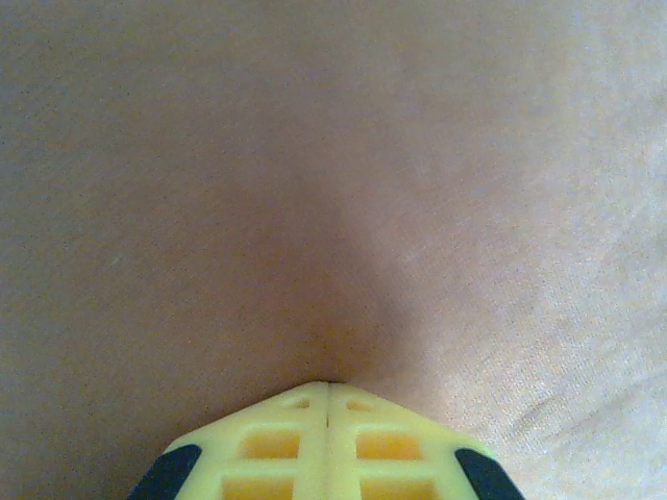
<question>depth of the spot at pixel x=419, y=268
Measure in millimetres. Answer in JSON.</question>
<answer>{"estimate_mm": 102}</answer>
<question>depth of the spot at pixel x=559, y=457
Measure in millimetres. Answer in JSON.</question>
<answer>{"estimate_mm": 134}</answer>
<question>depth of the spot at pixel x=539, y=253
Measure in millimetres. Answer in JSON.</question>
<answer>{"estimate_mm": 111}</answer>
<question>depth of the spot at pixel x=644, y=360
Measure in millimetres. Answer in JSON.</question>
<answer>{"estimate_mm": 134}</answer>
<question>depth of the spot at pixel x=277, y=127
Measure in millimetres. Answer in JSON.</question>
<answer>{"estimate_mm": 85}</answer>
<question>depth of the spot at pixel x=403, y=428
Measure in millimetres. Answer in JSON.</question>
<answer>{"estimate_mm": 71}</answer>
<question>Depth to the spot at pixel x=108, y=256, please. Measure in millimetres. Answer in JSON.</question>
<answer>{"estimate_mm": 82}</answer>
